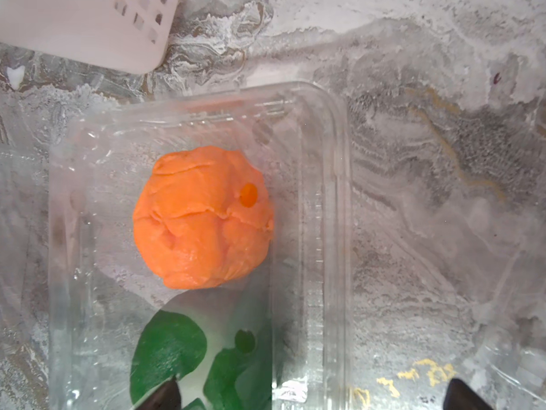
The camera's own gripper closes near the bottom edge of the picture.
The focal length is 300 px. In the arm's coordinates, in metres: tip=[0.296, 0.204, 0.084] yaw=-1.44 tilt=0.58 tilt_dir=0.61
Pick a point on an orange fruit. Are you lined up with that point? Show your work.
Orange fruit: at (204, 220)
Going straight down, the gripper lands at: (347, 332)
Gap right in the picture ~ -0.048 m
Gap up in the picture ~ 0.054 m
Picture right, in the arm's axes = (cos(yaw), sin(yaw)) = (cos(-1.44), sin(-1.44)) = (0.130, -0.991)
Picture up, in the arm's axes = (-sin(yaw), cos(yaw)) = (0.991, 0.130)
Move = gap right * picture right + gap up * picture up = -0.048 * (0.130, -0.991) + 0.054 * (0.991, 0.130) = (0.047, 0.055) m
New position = tip + move = (0.296, 0.204) + (0.047, 0.055) = (0.343, 0.259) m
Distance to move = sqrt(0.047**2 + 0.055**2) = 0.072 m
Lined up (within 0.02 m)? 0.072 >= 0.02, so no
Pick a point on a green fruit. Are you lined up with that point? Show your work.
Green fruit: at (162, 353)
Going straight down, the gripper lands at: (347, 332)
Gap right in the picture ~ -0.071 m
Gap up in the picture ~ 0.000 m
Picture right, in the arm's axes = (cos(yaw), sin(yaw)) = (cos(-1.44), sin(-1.44)) = (0.130, -0.991)
Picture up, in the arm's axes = (-sin(yaw), cos(yaw)) = (0.991, 0.130)
Move = gap right * picture right + gap up * picture up = -0.071 * (0.130, -0.991) + 0.000 * (0.991, 0.130) = (-0.009, 0.070) m
New position = tip + move = (0.296, 0.204) + (-0.009, 0.070) = (0.287, 0.274) m
Distance to move = sqrt((-0.009)**2 + 0.070**2) = 0.071 m
Lined up (within 0.02 m)? 0.071 >= 0.02, so no
